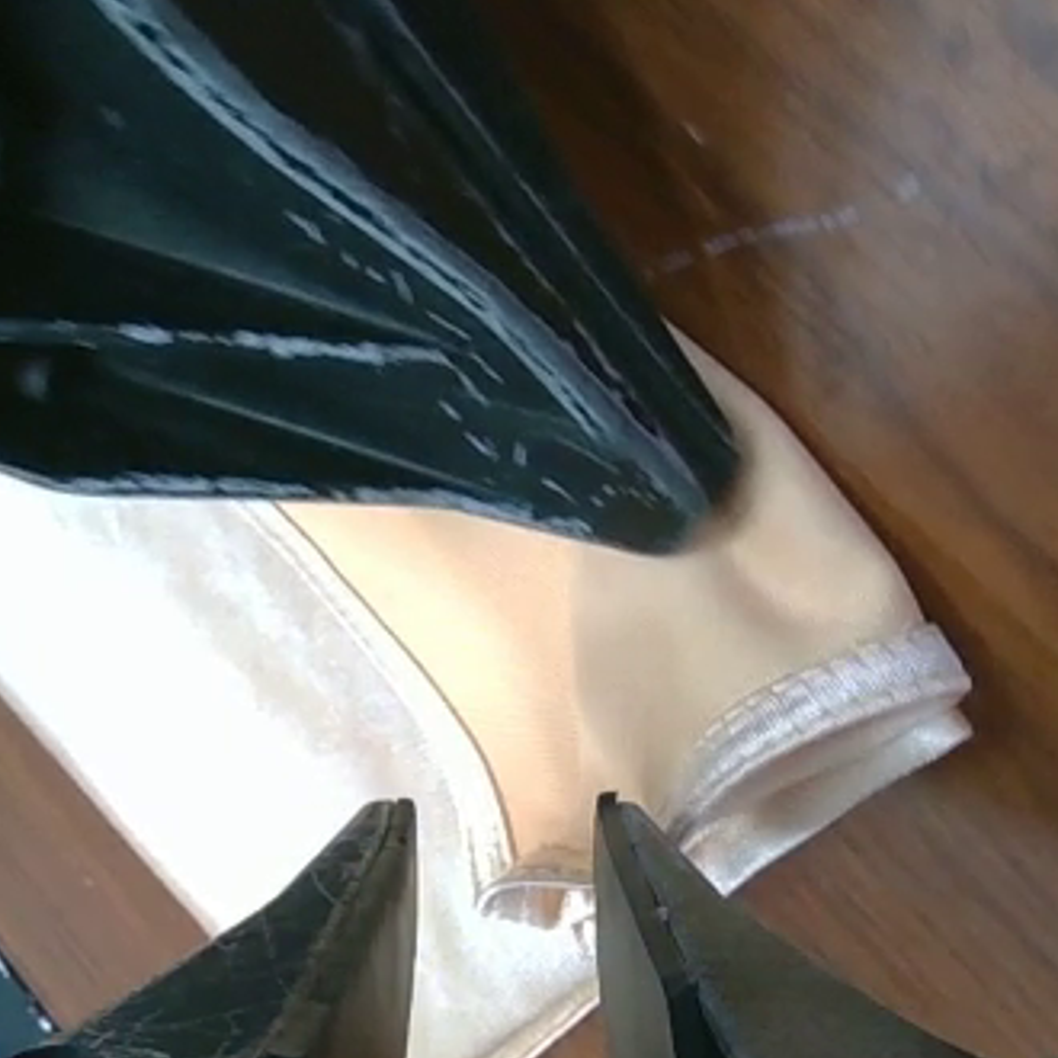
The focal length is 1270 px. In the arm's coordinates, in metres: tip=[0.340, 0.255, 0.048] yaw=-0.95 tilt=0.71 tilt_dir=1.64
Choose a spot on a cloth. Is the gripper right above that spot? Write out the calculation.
Cloth: at (242, 668)
Spot straight below the gripper: (611, 732)
Gap right in the picture ≈ -0.086 m
Gap up in the picture ≈ -0.026 m, ignoring height (the point only appears above the landing spot because of the viewpoint)
Picture right, in the arm's axes = (cos(yaw), sin(yaw)) = (cos(-0.95), sin(-0.95)) = (0.582, -0.813)
Picture up, in the arm's axes = (-sin(yaw), cos(yaw)) = (0.813, 0.582)
Move = gap right × picture right + gap up × picture up = -0.086 × (0.582, -0.813) + (-0.026) × (0.813, 0.582) = (-0.071, 0.055) m
Goal = tip + move = (0.340, 0.255) + (-0.071, 0.055) = (0.269, 0.310) m
Length of the move = √((-0.071)² + 0.055²) = 0.090 m
Lined up (within 0.02 m)? 0.090 ≥ 0.02, so no
